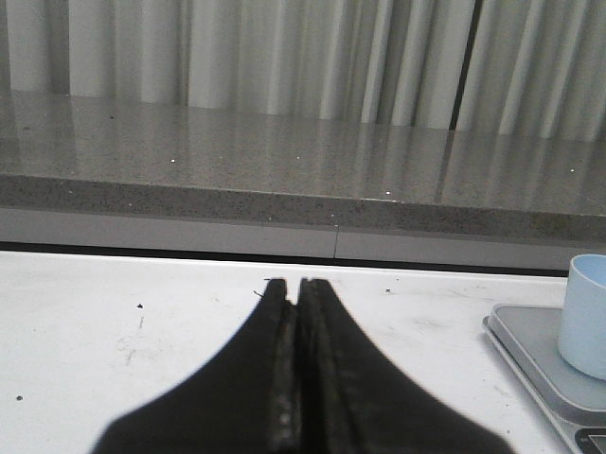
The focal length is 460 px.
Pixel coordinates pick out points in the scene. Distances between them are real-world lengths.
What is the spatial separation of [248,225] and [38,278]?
9.38 inches

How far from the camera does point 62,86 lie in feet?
3.547

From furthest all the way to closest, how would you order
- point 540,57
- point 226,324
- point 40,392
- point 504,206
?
1. point 540,57
2. point 504,206
3. point 226,324
4. point 40,392

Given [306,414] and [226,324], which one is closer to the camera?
[306,414]

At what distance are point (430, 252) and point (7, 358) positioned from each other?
1.582 ft

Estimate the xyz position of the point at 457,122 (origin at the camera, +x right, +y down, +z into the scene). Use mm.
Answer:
(369, -200, 1116)

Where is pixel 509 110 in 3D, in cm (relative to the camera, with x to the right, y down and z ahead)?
(50.0, -23.2, 113.3)

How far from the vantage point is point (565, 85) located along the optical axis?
1.145 metres

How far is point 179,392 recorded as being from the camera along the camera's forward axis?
0.067 meters

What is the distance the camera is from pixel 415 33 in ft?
3.302

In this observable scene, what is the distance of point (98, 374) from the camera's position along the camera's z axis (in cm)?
37.9

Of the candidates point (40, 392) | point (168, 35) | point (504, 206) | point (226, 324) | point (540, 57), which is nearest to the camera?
point (40, 392)

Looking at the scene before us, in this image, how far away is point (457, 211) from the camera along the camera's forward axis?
0.593m

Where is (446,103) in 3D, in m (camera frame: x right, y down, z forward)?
(0.333, -0.239, 1.087)

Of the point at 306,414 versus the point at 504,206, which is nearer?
the point at 306,414

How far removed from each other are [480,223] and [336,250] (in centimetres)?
18.8

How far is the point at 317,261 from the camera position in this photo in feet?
2.017

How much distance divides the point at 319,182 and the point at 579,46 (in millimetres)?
898

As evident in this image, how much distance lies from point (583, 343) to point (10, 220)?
609 mm

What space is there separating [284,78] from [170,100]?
27.1 centimetres

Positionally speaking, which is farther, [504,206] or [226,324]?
[504,206]

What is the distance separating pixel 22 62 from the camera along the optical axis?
1.027 metres

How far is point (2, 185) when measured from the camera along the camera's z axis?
1.771ft
